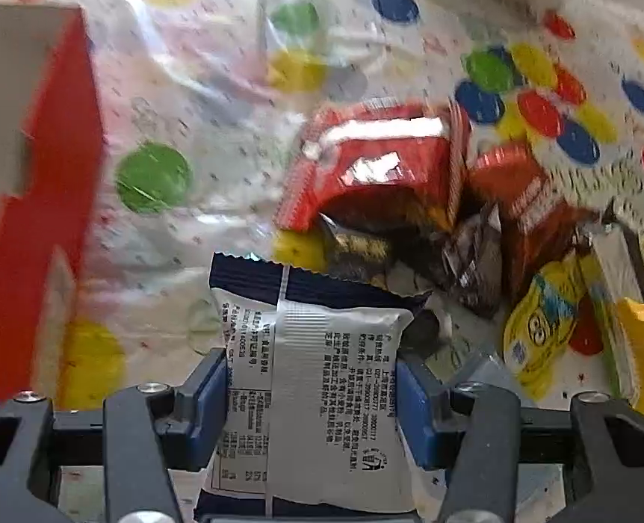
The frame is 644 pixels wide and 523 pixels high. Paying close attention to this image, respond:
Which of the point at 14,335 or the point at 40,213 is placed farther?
the point at 40,213

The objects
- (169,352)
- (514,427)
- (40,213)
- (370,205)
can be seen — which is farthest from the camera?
(370,205)

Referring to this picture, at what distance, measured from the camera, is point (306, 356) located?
0.485 feet

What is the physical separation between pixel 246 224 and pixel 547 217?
17.0 cm

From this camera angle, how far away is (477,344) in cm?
30.2

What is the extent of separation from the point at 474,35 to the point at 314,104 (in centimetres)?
18.3

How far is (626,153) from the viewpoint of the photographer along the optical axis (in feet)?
1.356

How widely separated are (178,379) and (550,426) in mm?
205

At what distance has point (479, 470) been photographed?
75mm

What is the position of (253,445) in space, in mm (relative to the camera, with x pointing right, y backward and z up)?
(-18, -142, -49)

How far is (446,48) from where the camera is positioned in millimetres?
432

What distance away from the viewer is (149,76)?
0.360m

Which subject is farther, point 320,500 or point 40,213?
point 40,213

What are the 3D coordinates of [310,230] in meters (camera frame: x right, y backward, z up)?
(-0.007, -0.317, 0.018)

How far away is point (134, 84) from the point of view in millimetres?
354

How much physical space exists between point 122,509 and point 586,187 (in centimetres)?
39.8

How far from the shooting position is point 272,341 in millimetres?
149

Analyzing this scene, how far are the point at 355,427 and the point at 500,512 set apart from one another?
0.273ft

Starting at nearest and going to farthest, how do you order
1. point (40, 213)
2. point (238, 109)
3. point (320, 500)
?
point (320, 500)
point (40, 213)
point (238, 109)

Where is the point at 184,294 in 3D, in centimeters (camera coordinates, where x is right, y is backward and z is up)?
(-7.2, -28.6, -1.7)

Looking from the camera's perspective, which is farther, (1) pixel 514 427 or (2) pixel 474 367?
(2) pixel 474 367

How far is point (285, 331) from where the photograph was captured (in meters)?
0.150

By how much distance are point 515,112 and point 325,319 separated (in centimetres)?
32.3
